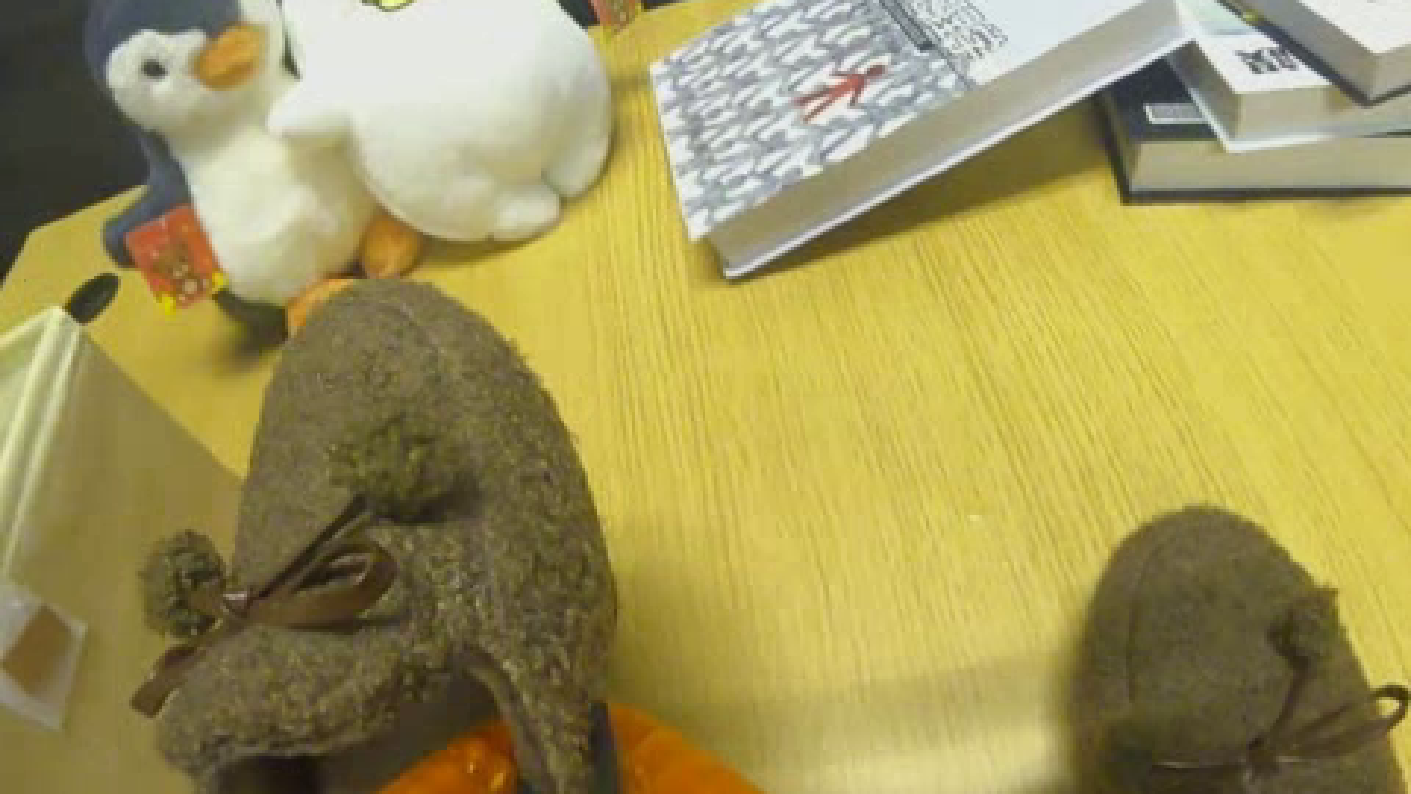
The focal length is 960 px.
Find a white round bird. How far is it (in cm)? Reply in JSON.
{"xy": [442, 48], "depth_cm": 43.5}
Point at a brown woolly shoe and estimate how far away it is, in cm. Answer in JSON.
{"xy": [1239, 783], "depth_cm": 16.4}
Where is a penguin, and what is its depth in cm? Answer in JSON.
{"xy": [180, 19], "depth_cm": 40.1}
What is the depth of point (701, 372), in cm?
39.8
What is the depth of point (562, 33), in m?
0.466
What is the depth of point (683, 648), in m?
0.317
